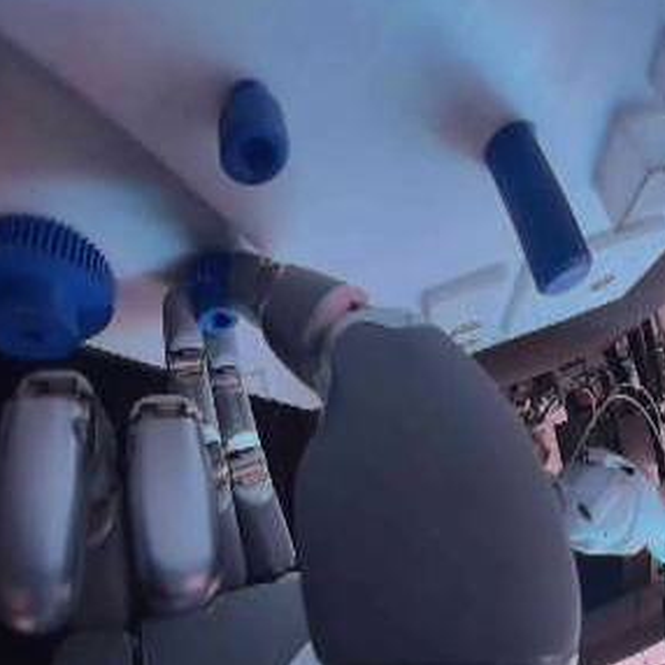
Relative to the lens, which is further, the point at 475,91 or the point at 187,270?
the point at 187,270

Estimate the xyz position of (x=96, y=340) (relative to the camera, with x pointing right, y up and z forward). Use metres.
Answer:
(-0.120, 0.001, 0.132)

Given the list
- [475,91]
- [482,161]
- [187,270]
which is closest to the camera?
[475,91]

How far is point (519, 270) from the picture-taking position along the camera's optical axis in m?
0.173

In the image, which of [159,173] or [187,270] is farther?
[187,270]

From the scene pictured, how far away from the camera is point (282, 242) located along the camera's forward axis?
0.361ft

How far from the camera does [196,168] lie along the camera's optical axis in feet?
0.233

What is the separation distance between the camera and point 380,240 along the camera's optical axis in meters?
0.122

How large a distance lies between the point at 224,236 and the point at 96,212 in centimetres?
4.2

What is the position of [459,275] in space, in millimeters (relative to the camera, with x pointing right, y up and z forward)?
(70, 26, 167)

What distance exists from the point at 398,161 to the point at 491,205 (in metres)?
0.049

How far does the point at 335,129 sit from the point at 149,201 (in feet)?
0.174

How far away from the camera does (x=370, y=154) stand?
0.081 meters

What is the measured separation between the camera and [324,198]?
0.307 feet

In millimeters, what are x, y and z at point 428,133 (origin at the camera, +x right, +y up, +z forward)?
(26, 43, 77)

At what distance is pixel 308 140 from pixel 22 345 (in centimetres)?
11.9

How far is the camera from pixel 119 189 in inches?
2.78

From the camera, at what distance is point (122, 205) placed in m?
0.076

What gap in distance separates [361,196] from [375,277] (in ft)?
0.187

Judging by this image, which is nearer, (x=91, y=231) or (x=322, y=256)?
(x=91, y=231)

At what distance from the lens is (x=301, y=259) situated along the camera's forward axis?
0.397 ft

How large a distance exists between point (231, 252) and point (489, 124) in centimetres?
8.7

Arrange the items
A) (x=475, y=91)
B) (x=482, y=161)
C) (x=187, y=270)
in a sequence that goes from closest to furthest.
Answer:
(x=475, y=91), (x=482, y=161), (x=187, y=270)
